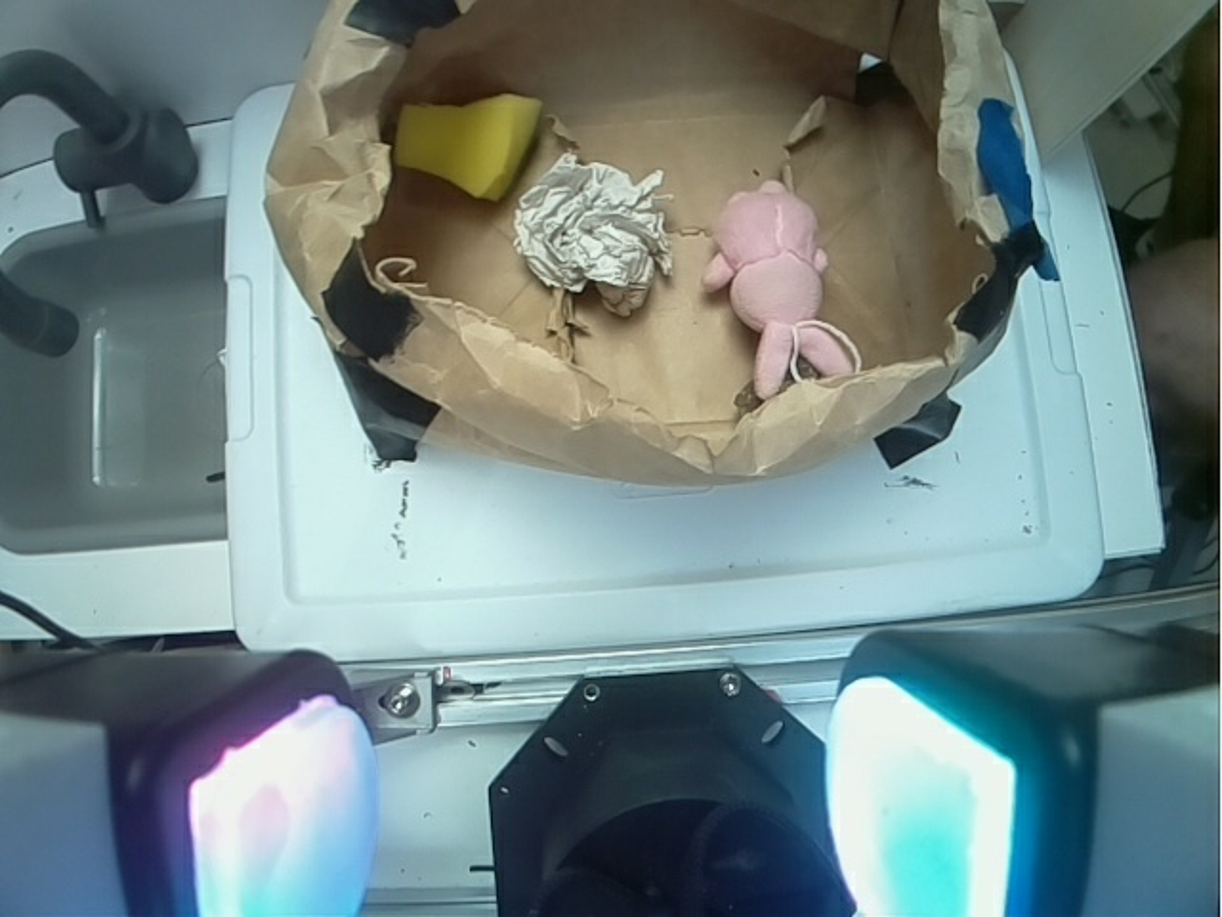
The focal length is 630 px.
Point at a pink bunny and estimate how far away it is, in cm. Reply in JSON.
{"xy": [770, 258], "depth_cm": 25.4}
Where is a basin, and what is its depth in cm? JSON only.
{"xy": [111, 428], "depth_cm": 38.9}
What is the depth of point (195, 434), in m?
0.386
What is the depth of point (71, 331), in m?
0.379
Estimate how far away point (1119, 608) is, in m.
0.284
